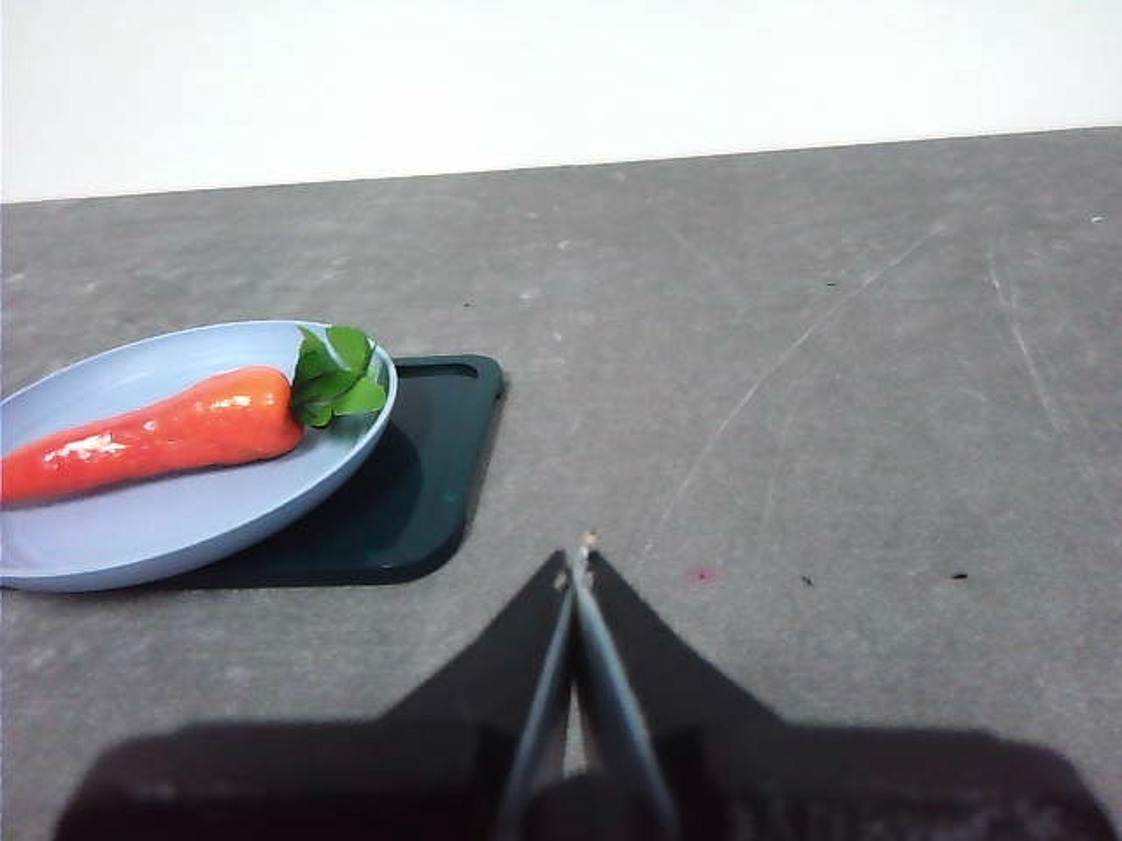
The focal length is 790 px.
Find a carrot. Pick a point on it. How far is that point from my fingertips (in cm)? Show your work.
Where the fingertips would meet: pixel (581, 607), depth ≈ 12.3 cm
Carrot: pixel (239, 416), depth ≈ 34.1 cm
Ahead = object depth − fingertip depth = 34.1 − 12.3 = 21.8 cm
Right of the fingertips ≈ -14.5 cm
Down from the fingertips ≈ -3.0 cm
Total distance = √(ahead² + right² + down²) = √(21.8² + (-14.5)² + (-3.0)²) = 26.4 cm
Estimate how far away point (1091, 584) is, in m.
0.271
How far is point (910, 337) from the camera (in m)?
0.420
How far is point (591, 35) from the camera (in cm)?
67.8
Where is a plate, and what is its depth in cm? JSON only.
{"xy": [123, 535], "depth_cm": 32.6}
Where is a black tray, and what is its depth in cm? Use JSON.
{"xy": [395, 521], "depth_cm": 32.4}
